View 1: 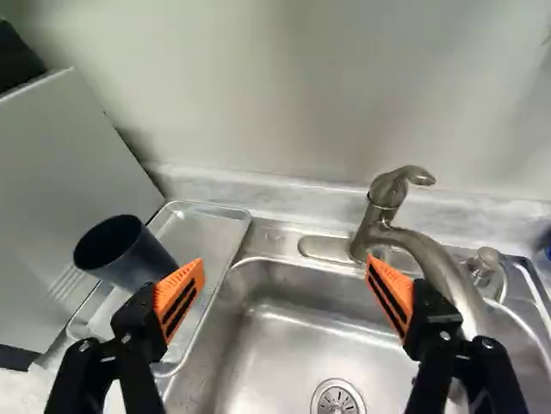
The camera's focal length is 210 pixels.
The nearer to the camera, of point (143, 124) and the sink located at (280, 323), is point (143, 124).
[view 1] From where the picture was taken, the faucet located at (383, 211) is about twenty-nine centimetres away.
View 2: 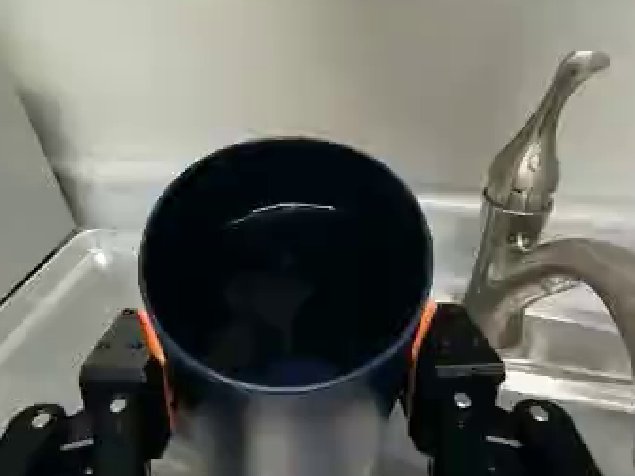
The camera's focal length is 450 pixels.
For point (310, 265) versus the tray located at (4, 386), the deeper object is the tray located at (4, 386).
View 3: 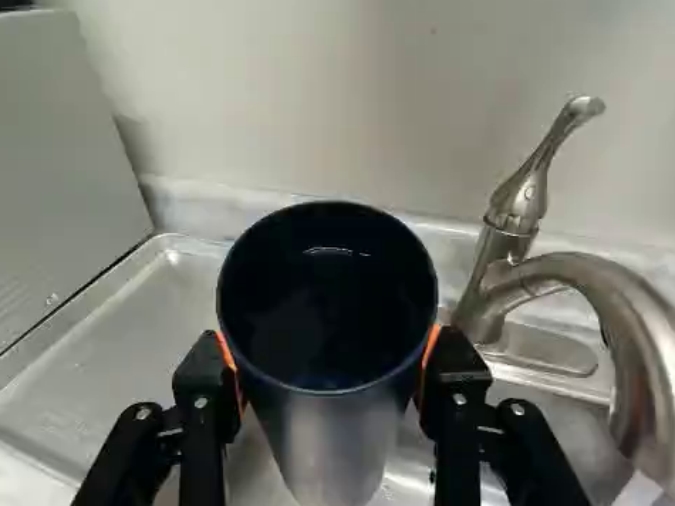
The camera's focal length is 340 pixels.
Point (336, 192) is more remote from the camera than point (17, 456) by nineteen centimetres.
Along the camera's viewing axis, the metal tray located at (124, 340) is forty centimetres out.
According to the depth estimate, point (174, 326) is forty-two centimetres from the camera.
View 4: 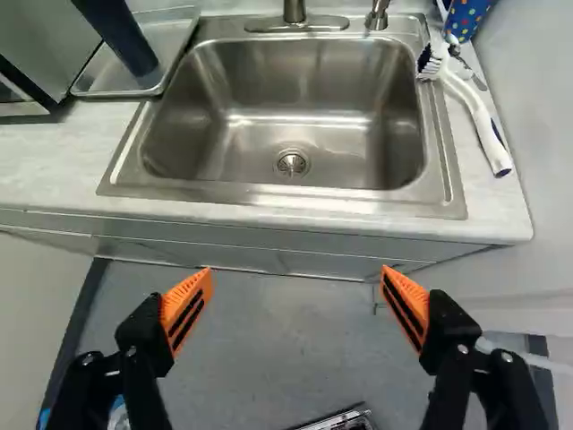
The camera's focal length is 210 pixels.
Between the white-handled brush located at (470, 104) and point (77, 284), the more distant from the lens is point (77, 284).
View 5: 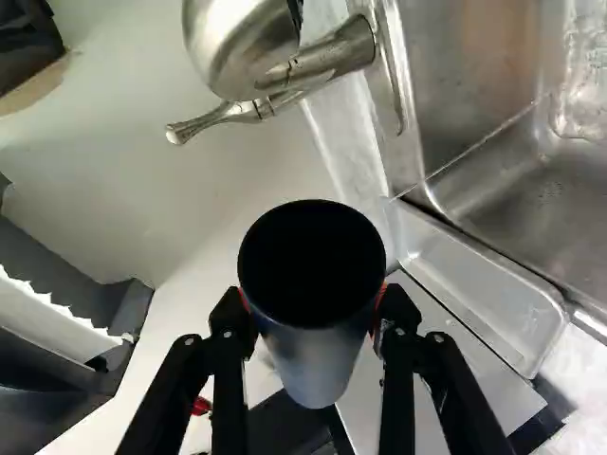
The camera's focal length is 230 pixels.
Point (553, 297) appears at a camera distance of twenty-two centimetres.
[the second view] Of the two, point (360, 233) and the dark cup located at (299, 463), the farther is point (360, 233).
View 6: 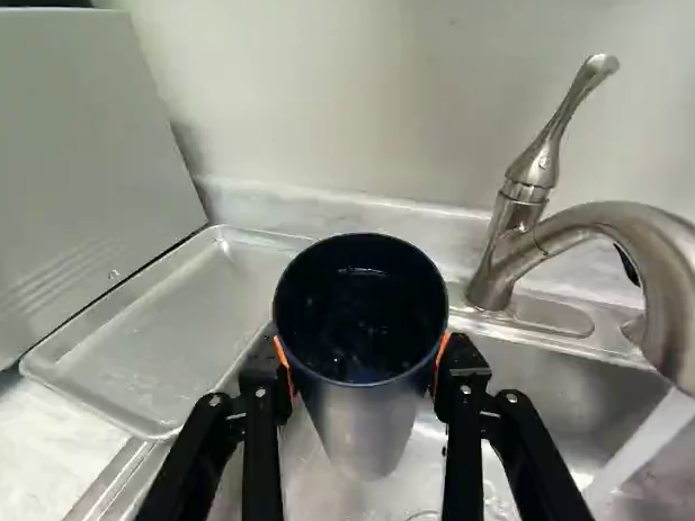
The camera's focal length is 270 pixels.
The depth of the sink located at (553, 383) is thirty-two centimetres.
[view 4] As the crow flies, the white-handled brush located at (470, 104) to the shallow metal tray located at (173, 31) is seventy-two centimetres.
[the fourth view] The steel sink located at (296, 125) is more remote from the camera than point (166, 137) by twenty centimetres.
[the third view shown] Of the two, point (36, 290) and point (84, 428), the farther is point (36, 290).
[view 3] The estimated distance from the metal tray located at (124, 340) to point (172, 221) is twenty-two centimetres.
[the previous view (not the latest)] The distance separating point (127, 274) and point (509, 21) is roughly seventy centimetres.
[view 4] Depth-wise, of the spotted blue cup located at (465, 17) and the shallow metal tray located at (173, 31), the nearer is the spotted blue cup.
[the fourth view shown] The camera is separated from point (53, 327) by one hundred three centimetres.
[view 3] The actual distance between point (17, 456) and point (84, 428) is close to five centimetres.
